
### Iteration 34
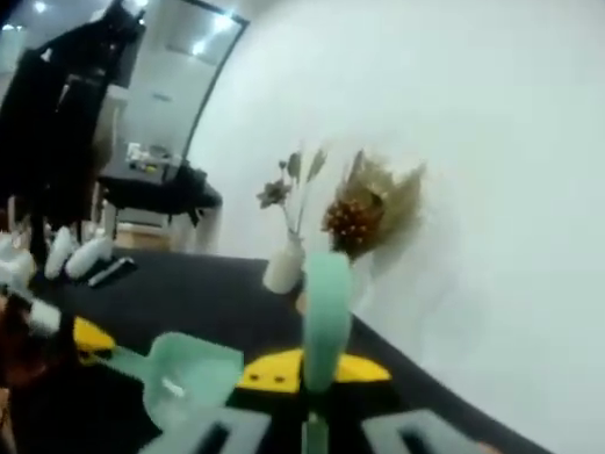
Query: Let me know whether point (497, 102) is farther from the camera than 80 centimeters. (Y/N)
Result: N

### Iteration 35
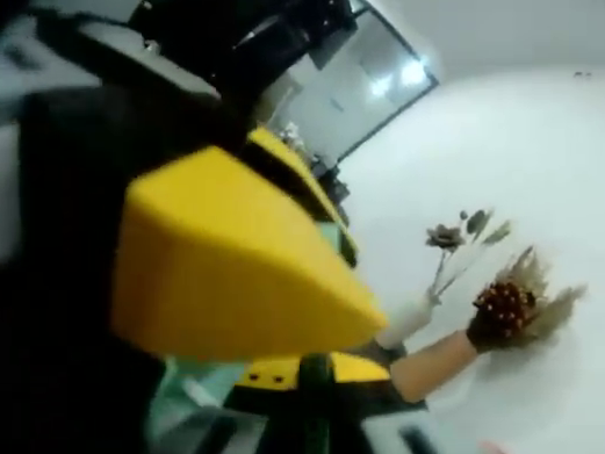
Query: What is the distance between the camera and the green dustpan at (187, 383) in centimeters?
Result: The depth is 10.8 centimeters.
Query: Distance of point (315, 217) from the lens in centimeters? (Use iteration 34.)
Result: Its depth is about 72.4 centimeters.
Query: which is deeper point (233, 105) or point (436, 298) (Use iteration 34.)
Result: Point (233, 105) is deeper.
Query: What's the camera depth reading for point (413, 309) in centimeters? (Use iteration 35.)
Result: About 37.8 centimeters from the camera.
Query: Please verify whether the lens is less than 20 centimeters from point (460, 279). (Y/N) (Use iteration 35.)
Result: N
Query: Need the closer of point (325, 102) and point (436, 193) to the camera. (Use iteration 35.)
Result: Point (436, 193) is nearer.
